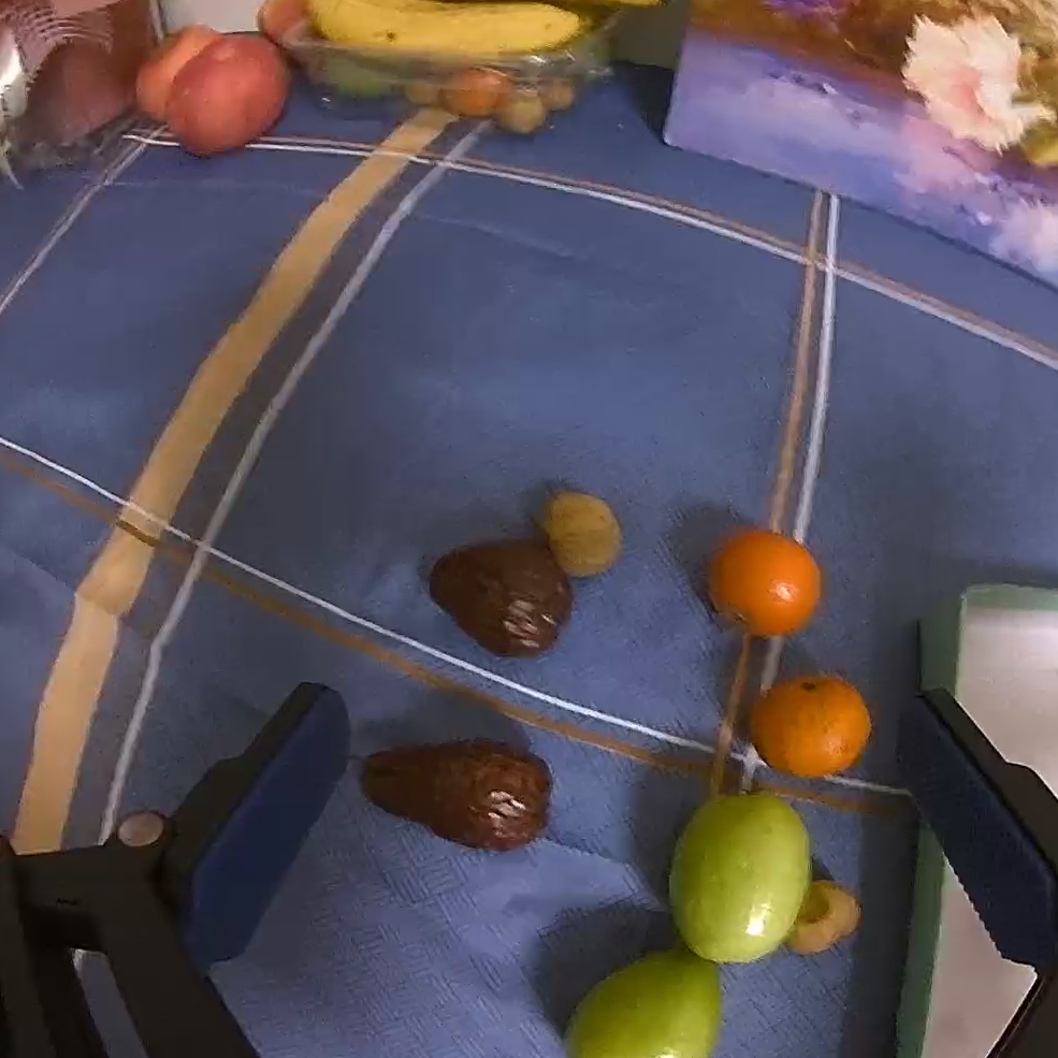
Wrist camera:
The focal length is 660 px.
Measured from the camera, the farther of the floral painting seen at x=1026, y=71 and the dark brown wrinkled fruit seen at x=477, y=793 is the floral painting.
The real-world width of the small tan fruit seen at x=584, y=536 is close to 2 cm.
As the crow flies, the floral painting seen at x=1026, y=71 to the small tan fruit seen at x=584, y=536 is 32 cm.
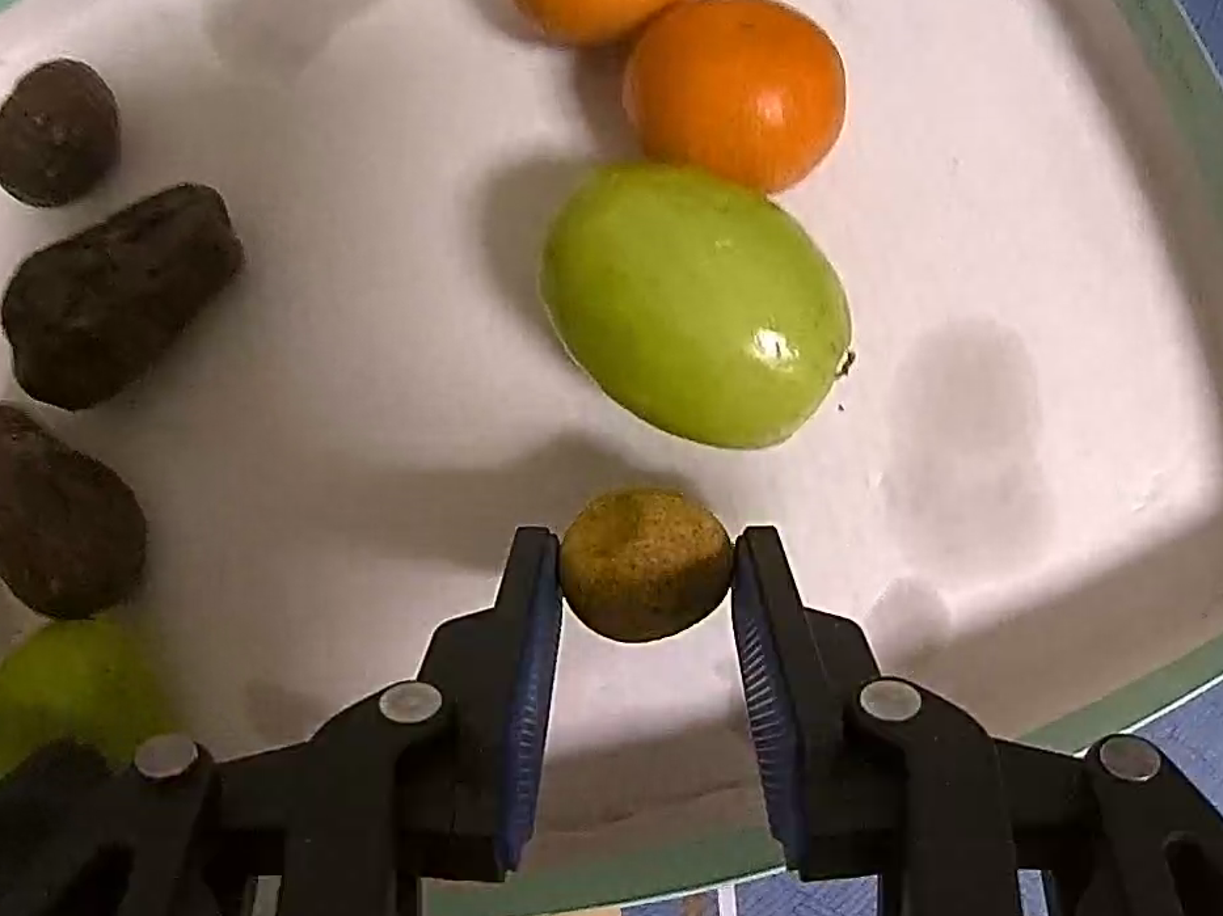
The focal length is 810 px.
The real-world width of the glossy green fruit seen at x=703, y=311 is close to 5 cm.
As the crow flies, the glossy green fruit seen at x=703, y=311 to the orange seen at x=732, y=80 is 4 cm.
